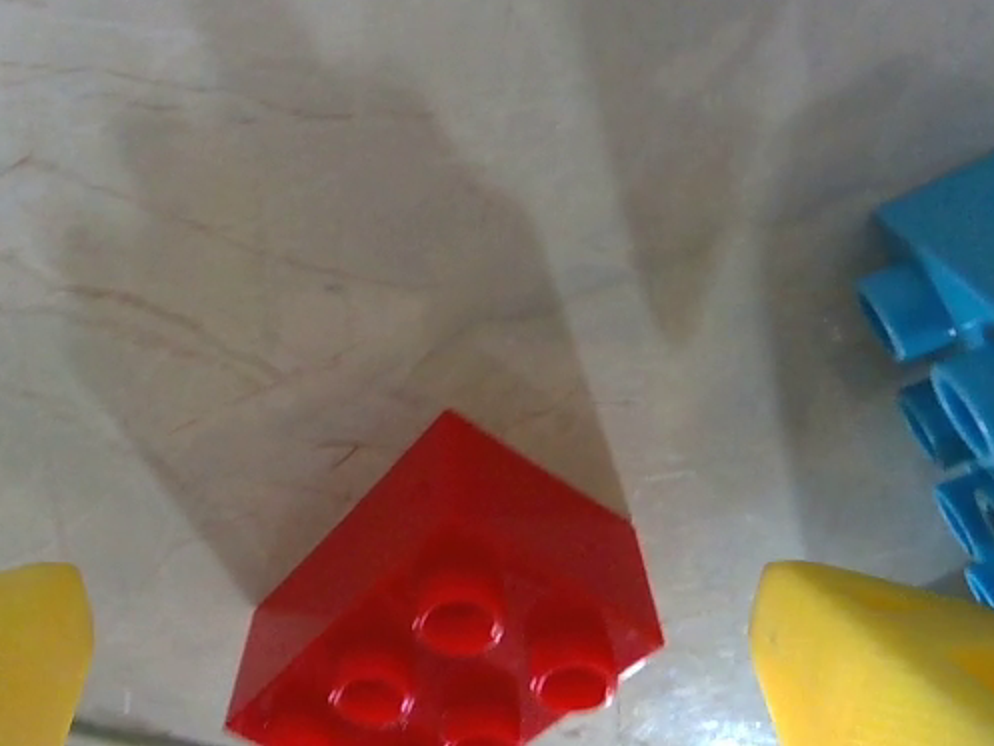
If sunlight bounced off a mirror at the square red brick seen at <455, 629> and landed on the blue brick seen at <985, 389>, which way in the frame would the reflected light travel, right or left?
Right
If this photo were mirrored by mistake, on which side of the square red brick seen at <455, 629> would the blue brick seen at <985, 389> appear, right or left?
Left
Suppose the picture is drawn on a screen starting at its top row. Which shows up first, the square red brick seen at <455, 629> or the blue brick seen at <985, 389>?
The blue brick
